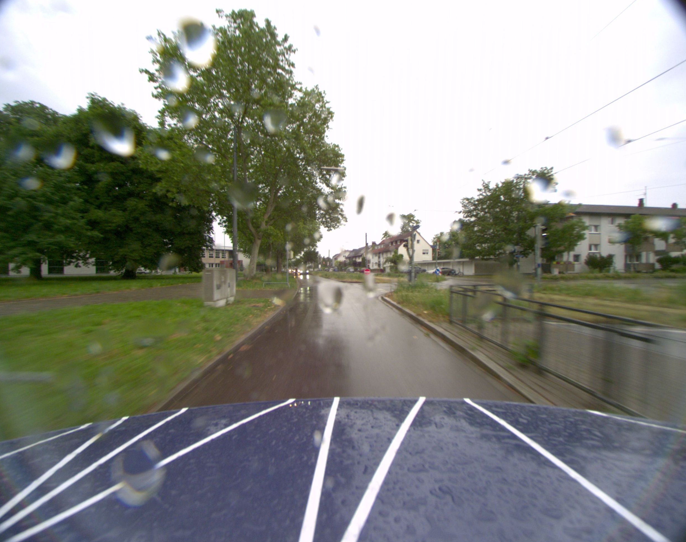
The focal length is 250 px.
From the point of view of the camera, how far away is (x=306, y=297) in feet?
47.1

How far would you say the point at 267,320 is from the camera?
7706 millimetres

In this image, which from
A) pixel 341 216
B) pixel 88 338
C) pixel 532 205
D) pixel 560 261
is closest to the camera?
pixel 88 338

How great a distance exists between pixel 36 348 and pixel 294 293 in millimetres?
12410

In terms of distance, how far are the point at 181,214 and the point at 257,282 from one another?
30.5ft

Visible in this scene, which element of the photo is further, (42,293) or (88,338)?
(42,293)

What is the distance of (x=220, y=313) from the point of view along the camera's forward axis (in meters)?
8.02

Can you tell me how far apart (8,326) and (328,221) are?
2071cm

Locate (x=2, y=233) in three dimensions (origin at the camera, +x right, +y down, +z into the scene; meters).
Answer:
(-16.70, -1.81, 11.95)

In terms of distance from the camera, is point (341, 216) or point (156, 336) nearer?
point (156, 336)

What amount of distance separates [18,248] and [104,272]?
27.2 meters

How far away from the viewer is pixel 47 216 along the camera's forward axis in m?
12.5

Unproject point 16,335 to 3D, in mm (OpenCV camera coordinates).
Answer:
(-6118, 1215, 4574)

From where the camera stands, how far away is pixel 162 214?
20.3 m

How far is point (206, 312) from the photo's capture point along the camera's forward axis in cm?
797

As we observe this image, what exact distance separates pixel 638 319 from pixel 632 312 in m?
1.80

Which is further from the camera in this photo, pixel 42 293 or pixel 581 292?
pixel 581 292

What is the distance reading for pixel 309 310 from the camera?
9905 mm

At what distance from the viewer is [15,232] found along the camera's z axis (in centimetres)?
1260

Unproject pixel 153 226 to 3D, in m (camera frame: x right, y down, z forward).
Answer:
(-14.96, -3.52, 19.55)

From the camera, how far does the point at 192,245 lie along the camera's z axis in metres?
21.7

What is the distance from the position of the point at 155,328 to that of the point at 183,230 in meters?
18.5

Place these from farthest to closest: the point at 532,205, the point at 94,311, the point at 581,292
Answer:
the point at 532,205, the point at 581,292, the point at 94,311
